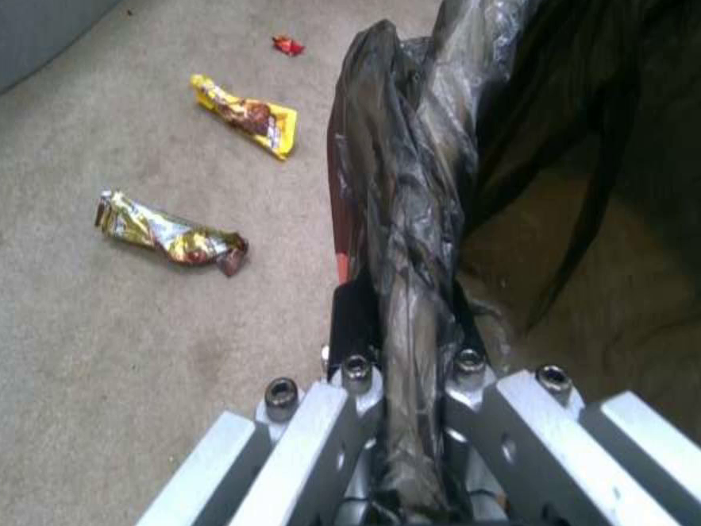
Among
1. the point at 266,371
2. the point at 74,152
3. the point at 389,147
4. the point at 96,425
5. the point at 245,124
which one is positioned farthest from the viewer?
the point at 245,124

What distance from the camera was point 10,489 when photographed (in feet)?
1.228

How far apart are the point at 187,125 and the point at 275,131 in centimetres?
15.2

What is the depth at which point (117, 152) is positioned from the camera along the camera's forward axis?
0.624 meters

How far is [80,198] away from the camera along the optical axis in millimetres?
562

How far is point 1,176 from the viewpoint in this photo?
0.544 meters

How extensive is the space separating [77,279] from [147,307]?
89 millimetres

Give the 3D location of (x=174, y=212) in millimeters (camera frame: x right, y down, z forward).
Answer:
(-264, -56, 593)

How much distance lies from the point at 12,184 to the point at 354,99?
614 millimetres

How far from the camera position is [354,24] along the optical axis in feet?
3.619

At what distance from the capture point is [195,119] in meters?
0.716

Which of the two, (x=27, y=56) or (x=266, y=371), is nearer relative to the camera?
(x=266, y=371)

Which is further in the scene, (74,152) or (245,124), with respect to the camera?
(245,124)

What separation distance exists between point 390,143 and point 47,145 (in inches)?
26.34

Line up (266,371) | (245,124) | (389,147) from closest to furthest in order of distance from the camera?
(389,147) → (266,371) → (245,124)

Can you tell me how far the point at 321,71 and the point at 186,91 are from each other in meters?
0.311

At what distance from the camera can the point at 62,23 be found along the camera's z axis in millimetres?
711

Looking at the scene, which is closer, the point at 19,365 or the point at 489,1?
the point at 489,1

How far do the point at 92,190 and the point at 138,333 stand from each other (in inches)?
8.10

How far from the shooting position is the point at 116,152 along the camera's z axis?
624 mm

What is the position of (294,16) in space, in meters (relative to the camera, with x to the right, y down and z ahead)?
(-0.147, -0.484, 1.029)

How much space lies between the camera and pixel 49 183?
56.1 centimetres

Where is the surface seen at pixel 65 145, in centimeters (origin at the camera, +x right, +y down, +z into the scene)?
(-43.5, -13.4, 60.3)
